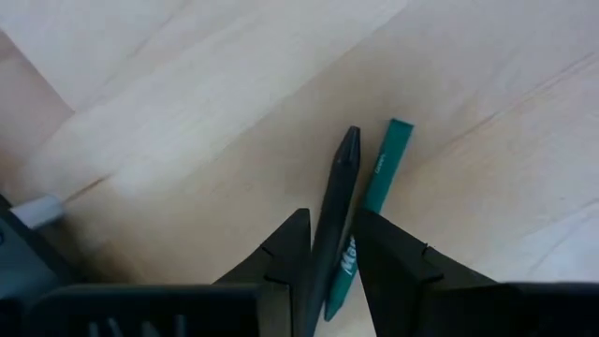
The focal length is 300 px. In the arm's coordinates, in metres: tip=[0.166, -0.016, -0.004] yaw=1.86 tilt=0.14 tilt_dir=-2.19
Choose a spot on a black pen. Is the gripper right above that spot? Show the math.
Black pen: pixel (335, 217)
Where the gripper would land: (330, 221)
Gap right in the picture ≈ 0.002 m
Gap up in the picture ≈ 0.002 m
Picture right, in the arm's axes = (cos(yaw), sin(yaw)) = (cos(1.86), sin(1.86)) = (-0.285, 0.958)
Picture up, in the arm's axes = (-sin(yaw), cos(yaw)) = (-0.958, -0.285)
Move = gap right × picture right + gap up × picture up = 0.002 × (-0.285, 0.958) + 0.002 × (-0.958, -0.285) = (-0.002, 0.001) m
Target = tip + move = (0.166, -0.016) + (-0.002, 0.001) = (0.164, -0.015) m
Distance to move = √((-0.002)² + 0.001²) = 0.002 m
Lined up (within 0.02 m)? 0.002 < 0.02, so yes
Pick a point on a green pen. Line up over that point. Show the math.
Green pen: pixel (384, 178)
Where the gripper would land: (330, 221)
Gap right in the picture ≈ 0.018 m
Gap up in the picture ≈ 0.016 m
Picture right, in the arm's axes = (cos(yaw), sin(yaw)) = (cos(1.86), sin(1.86)) = (-0.285, 0.958)
Picture up, in the arm's axes = (-sin(yaw), cos(yaw)) = (-0.958, -0.285)
Move = gap right × picture right + gap up × picture up = 0.018 × (-0.285, 0.958) + 0.016 × (-0.958, -0.285) = (-0.020, 0.013) m
Target = tip + move = (0.166, -0.016) + (-0.020, 0.013) = (0.146, -0.003) m
Distance to move = √((-0.020)² + 0.013²) = 0.024 m
Lined up before the move (within 0.02 m)? 0.024 ≥ 0.02, so no
